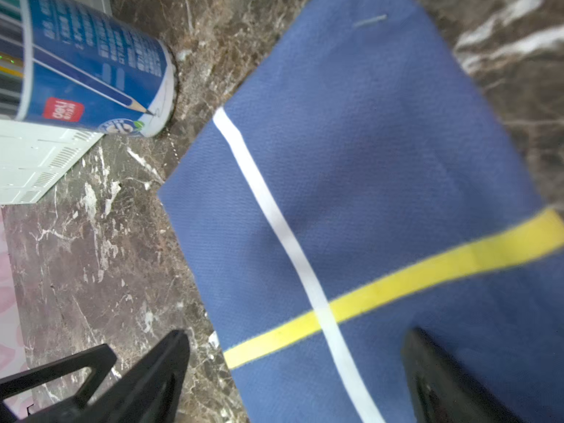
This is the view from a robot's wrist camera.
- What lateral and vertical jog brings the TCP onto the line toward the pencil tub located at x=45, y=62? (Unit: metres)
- 0.118 m to the left; 0.092 m up
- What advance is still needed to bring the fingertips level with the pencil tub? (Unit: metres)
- 0.068 m
